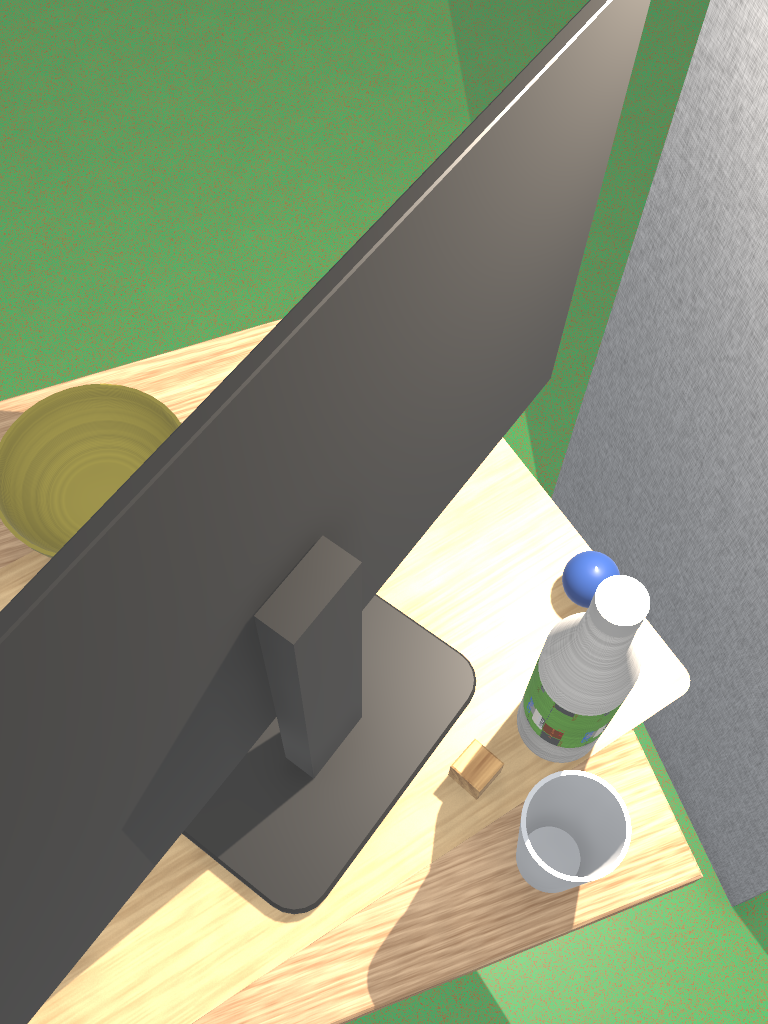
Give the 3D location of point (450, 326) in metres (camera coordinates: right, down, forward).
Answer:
(0.033, -0.092, 0.580)

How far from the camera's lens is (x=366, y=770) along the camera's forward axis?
0.81 metres

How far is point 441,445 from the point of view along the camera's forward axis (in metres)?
0.70

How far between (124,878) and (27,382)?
121.4 cm

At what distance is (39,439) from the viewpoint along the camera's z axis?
0.91 meters

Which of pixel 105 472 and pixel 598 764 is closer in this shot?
pixel 598 764

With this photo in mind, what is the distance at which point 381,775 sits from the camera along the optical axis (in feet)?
2.65

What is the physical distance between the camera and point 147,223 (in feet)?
6.13

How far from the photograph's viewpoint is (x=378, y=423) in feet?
1.87

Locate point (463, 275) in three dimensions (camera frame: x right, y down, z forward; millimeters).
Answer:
(38, -112, 552)

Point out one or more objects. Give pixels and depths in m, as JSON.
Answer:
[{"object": "cube", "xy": [475, 769], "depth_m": 0.796}, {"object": "cup", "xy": [571, 831], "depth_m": 0.794}]

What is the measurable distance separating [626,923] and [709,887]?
0.373 feet

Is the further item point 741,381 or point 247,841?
point 741,381

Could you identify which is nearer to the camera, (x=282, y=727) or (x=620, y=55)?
(x=620, y=55)

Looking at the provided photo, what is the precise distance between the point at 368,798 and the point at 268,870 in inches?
3.24

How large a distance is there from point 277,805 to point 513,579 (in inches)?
9.64

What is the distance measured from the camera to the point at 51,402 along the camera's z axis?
89.9cm

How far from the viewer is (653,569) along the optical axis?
1315 mm
